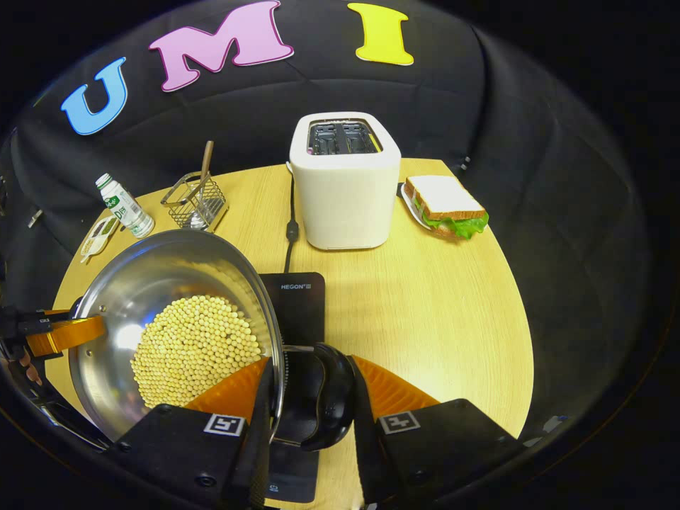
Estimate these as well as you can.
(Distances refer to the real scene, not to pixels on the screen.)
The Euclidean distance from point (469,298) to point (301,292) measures 9.0in.
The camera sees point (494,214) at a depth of 26.4in.
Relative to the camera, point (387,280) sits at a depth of 12.0in.
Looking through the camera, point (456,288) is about 11.4in away.
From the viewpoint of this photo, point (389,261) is 12.8in away.
